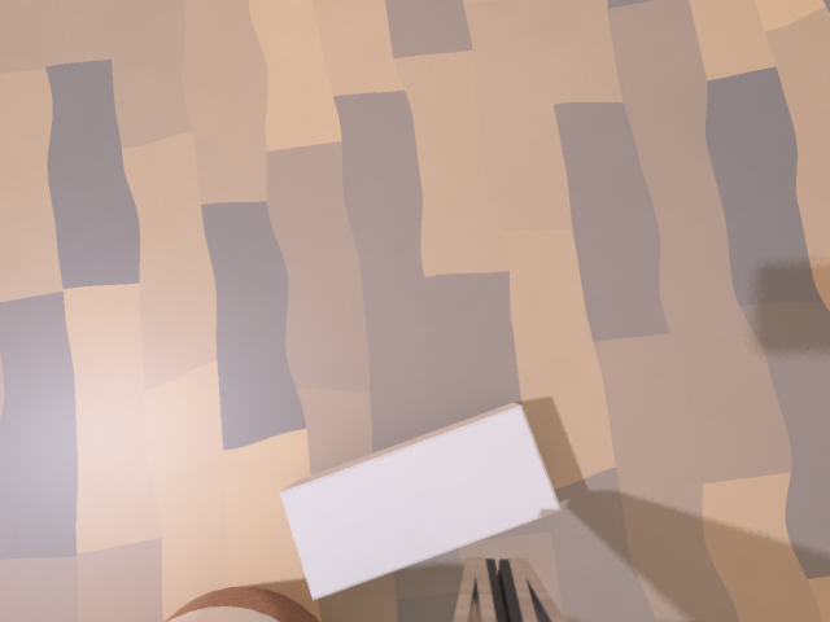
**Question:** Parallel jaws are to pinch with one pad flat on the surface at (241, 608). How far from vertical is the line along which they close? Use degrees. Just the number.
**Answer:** 89

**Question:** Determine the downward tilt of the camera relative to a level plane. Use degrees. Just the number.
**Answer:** 82

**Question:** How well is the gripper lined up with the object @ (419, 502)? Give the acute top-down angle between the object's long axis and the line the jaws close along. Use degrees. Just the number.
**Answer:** 21

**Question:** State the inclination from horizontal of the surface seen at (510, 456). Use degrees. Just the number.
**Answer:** 0

